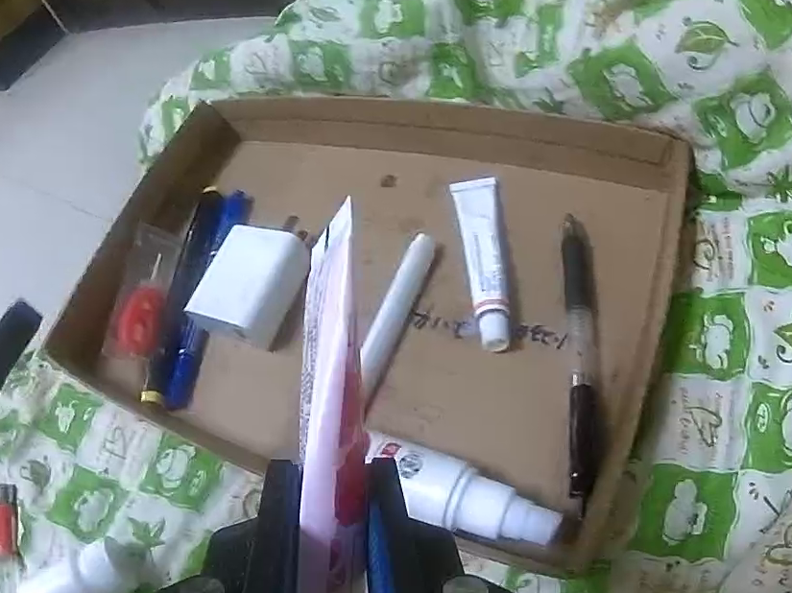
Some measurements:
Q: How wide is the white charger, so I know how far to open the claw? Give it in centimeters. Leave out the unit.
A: 4.9
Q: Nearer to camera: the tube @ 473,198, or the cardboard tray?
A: tube
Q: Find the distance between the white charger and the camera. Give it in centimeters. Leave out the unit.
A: 29.0
